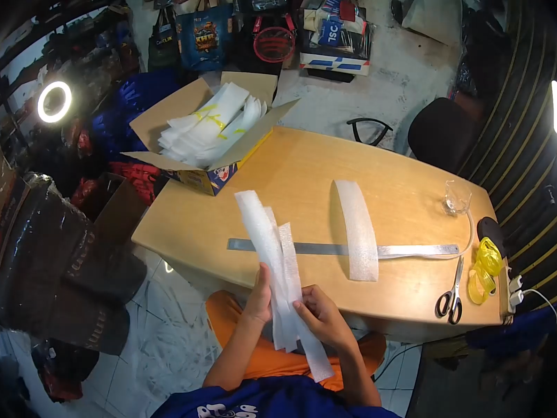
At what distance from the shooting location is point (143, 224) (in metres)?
0.514

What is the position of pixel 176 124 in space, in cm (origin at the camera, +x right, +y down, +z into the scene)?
(-28.5, -23.9, 51.7)

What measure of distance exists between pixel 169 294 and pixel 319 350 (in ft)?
3.891

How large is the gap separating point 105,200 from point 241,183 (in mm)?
1293

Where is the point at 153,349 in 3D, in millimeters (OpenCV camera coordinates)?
(-736, 806, 896)

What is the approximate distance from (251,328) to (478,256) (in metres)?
0.654

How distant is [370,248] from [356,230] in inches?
2.08

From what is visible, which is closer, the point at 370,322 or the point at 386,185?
the point at 386,185

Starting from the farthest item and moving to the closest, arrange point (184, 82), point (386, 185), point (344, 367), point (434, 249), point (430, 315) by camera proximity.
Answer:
1. point (184, 82)
2. point (386, 185)
3. point (434, 249)
4. point (430, 315)
5. point (344, 367)

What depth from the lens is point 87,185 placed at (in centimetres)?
106.7

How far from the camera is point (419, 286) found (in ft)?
1.337

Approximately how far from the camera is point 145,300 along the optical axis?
111.4cm

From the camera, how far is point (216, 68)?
48.79 inches

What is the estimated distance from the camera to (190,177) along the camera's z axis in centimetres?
55.5

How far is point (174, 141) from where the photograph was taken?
0.540 metres

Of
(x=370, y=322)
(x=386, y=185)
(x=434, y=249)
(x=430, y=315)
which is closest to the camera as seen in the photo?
(x=430, y=315)

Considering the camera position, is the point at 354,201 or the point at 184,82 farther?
the point at 184,82

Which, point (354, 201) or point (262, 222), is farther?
point (354, 201)

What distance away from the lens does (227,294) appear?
0.676m

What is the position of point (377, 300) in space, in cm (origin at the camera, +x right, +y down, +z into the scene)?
(21.0, 19.2, 39.2)

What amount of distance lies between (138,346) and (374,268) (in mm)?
1381

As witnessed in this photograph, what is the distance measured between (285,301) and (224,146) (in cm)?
46.2

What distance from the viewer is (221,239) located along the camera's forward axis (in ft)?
1.614
